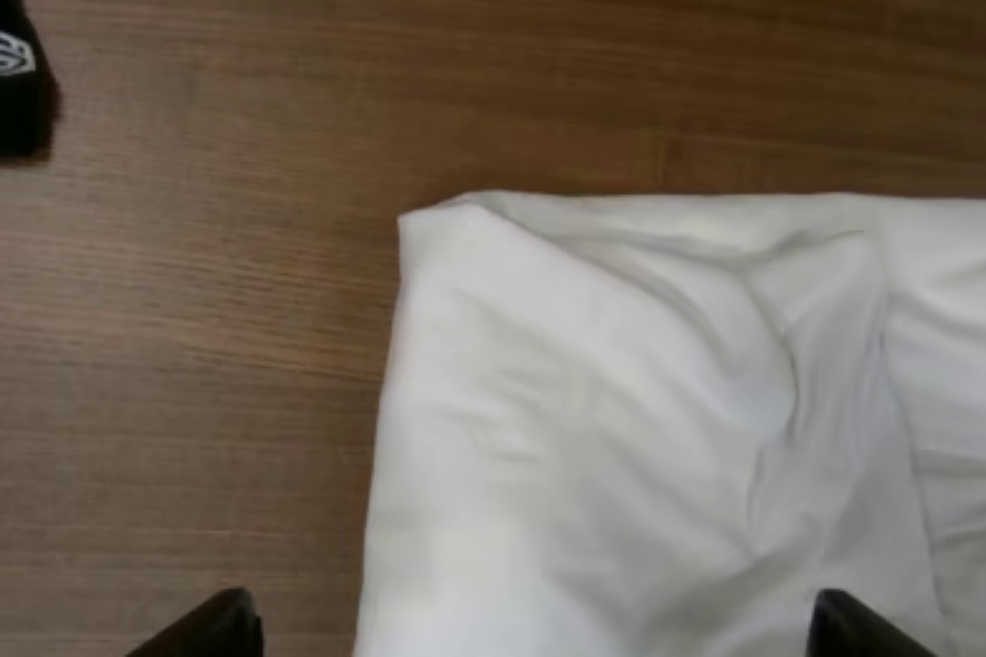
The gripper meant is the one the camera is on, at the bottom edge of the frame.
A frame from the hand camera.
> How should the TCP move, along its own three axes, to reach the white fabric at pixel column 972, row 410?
right 16.6 cm / down 9.0 cm / forward 20.0 cm
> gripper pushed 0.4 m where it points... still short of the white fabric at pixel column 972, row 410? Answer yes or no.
no
